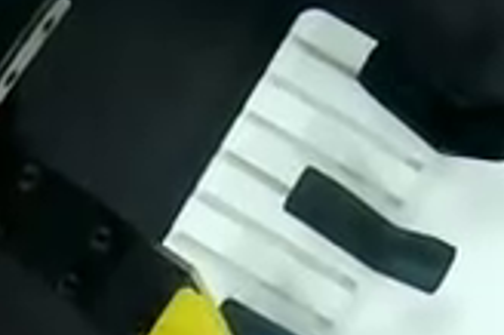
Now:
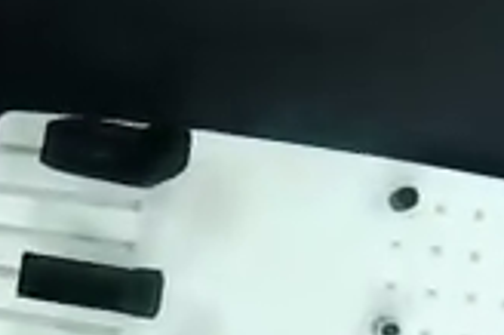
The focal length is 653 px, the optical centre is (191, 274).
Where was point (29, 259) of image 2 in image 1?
[310, 174]
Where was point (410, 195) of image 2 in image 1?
out of view
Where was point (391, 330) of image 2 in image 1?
out of view
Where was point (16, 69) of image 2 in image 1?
out of view
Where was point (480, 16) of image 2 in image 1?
out of view
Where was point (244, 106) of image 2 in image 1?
out of view
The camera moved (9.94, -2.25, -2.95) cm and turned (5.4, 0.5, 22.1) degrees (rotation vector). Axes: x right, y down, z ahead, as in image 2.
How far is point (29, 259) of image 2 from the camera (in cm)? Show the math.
Same point in image 1: (310, 174)
Lens distortion: small
With the camera's turn undone = (310, 174) rotated by (-5.4, -0.5, -22.1) degrees = (269, 199)
Disparity in x = 269 - 29 = 240 px
Pixels from centre = 269 - 191 = 78 px
Depth = (focal length * move right - pixels from centre * move ahead) / disparity = (653 * 9.94 - 78 * (-2.95)) / 240 = (6490.82 - (-230.1)) / 240 = 6720.92 / 240 = 28.0 cm
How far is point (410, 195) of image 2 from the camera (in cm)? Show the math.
Same point in image 1: out of view, so can't triangulate
Estimated depth: about 27.6 cm
